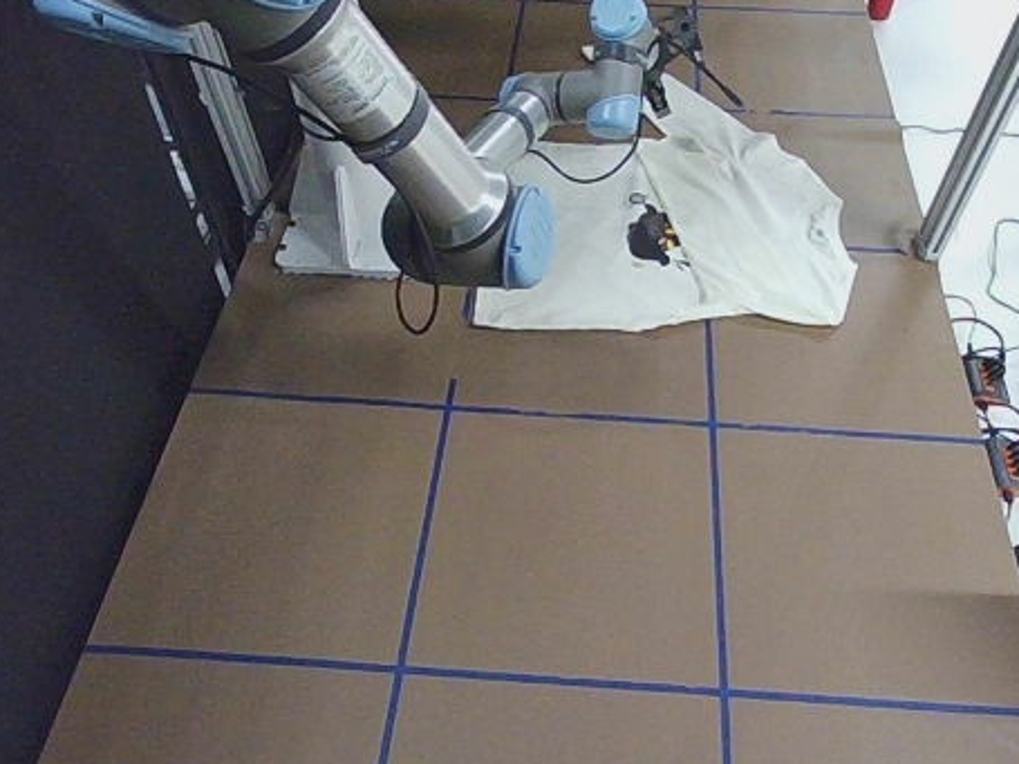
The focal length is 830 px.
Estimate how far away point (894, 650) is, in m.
1.039
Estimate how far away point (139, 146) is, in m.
1.141
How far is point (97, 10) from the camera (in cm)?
63.4
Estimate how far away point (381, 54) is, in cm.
71.0
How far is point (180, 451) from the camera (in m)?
1.206
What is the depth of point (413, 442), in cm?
121.8
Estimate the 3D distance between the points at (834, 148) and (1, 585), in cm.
154.7
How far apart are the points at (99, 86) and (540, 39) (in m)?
1.076
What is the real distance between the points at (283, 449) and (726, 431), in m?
0.655
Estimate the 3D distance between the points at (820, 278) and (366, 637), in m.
0.940
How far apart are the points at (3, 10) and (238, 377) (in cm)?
55.8
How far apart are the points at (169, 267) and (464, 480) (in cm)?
56.5
